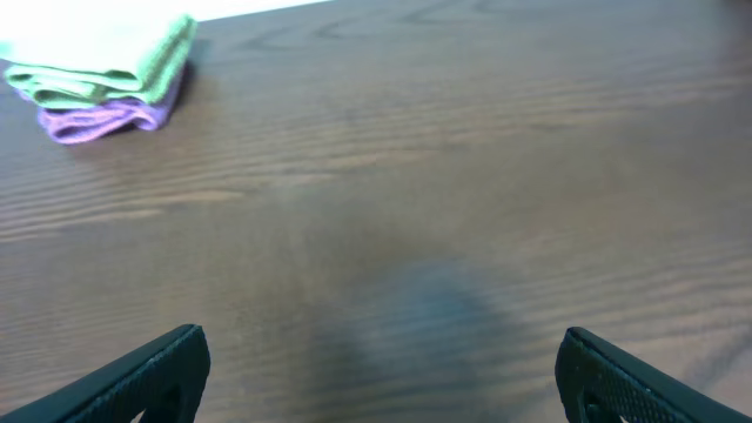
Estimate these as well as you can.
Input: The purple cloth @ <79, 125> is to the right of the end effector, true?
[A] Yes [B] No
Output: B
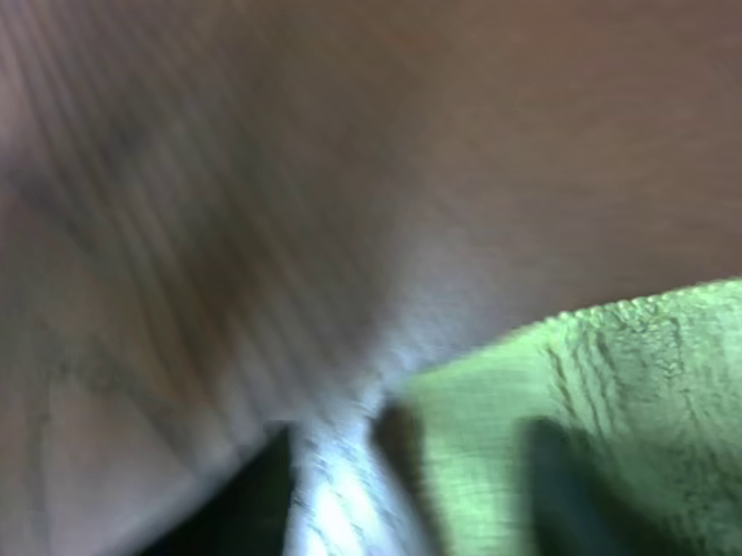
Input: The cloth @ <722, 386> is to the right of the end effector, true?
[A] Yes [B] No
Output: A
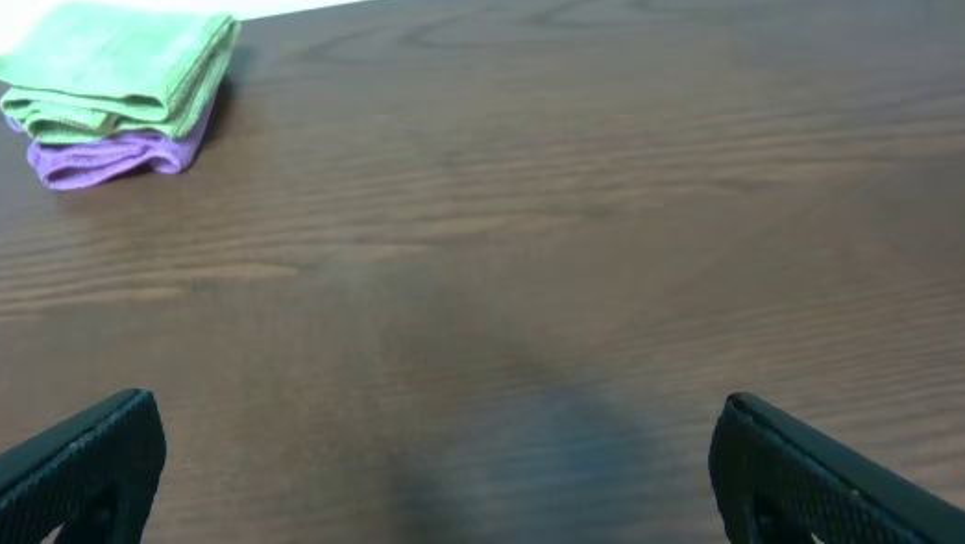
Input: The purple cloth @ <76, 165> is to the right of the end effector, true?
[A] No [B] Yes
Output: A
